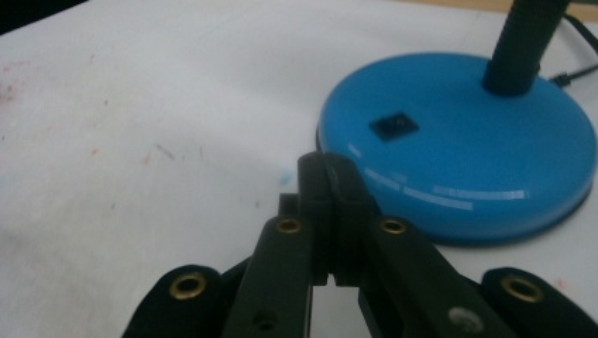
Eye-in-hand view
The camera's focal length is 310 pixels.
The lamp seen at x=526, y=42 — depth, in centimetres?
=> Around 15 centimetres
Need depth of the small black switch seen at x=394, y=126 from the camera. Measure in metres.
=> Around 0.16 metres
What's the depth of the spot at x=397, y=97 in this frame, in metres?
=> Around 0.18 metres
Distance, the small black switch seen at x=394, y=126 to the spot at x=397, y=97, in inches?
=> Around 1 inch
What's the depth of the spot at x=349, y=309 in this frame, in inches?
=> Around 5 inches
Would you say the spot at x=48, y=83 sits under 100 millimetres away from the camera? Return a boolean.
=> False
